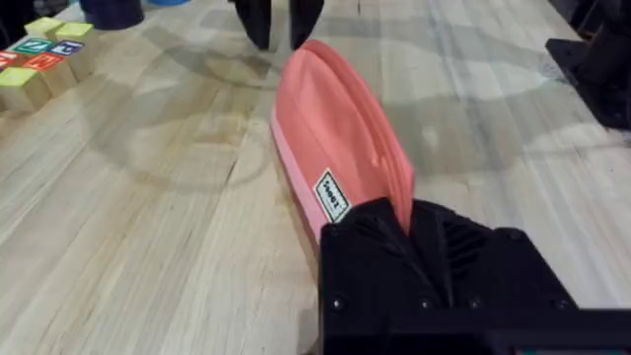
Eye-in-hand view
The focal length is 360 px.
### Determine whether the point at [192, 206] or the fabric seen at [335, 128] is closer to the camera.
Pretty sure it's the fabric seen at [335, 128].

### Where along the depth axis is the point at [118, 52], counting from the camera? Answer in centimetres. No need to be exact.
44 cm.

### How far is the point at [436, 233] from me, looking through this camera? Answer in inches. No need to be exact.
The camera is 7 in from the point at [436, 233].

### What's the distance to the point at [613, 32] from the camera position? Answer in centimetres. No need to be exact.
41 cm or so.

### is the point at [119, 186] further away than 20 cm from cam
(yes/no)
Yes

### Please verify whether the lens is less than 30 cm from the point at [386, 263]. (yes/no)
Yes

